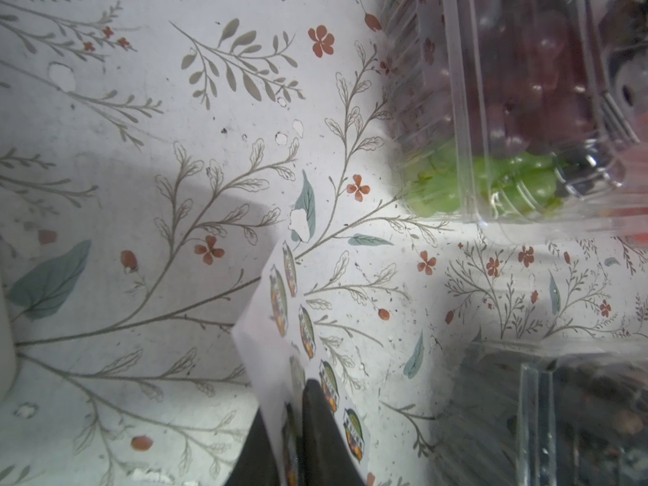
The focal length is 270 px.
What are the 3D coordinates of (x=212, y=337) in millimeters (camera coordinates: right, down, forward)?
(-51, 40, 119)

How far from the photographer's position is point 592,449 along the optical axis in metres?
0.102

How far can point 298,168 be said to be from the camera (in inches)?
5.45

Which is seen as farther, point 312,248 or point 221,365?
point 312,248

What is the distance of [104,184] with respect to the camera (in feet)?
0.342

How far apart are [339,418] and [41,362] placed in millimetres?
129

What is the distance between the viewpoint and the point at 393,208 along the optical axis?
16.1cm

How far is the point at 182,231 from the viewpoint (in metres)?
0.115

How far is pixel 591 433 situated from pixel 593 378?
1.8 centimetres

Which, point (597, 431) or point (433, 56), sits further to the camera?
point (433, 56)

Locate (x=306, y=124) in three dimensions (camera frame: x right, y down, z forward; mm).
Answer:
(-10, -58, 141)

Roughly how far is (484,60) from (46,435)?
0.214m

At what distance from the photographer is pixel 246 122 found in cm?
12.9

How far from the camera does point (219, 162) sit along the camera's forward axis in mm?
123

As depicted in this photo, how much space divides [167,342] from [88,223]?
0.183ft

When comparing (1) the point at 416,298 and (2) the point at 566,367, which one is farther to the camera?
(1) the point at 416,298

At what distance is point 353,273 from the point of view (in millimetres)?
149

